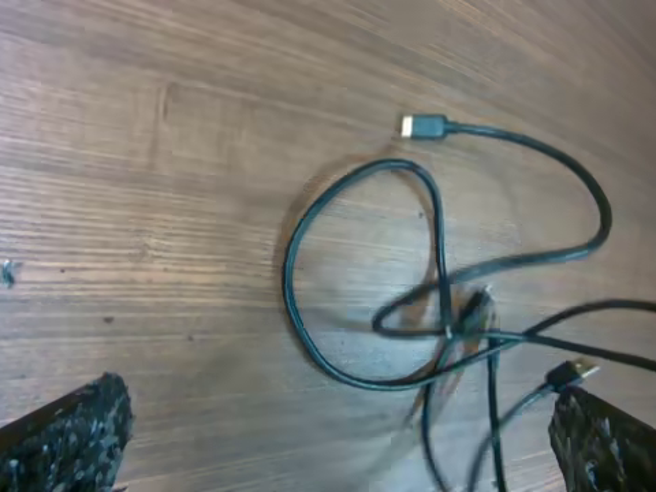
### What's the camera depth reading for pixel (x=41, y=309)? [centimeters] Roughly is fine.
18 centimetres

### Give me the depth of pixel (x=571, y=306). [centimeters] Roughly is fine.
38 centimetres

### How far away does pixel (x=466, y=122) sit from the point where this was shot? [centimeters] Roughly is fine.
31 centimetres

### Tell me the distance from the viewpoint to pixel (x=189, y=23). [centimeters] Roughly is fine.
21 centimetres

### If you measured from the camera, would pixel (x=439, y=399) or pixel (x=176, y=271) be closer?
pixel (x=176, y=271)

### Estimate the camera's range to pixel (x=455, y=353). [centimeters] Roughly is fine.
31 centimetres

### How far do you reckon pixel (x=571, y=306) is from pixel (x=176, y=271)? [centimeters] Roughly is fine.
34 centimetres

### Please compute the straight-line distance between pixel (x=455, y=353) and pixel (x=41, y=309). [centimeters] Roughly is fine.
25 centimetres

